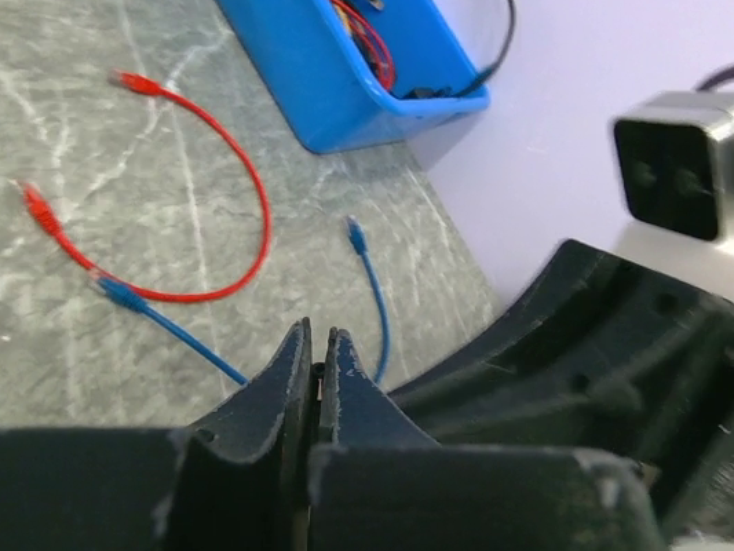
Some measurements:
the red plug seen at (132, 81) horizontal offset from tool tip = left: 180 millimetres
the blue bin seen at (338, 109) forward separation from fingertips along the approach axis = 395 millimetres
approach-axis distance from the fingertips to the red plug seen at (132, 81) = 332 millimetres
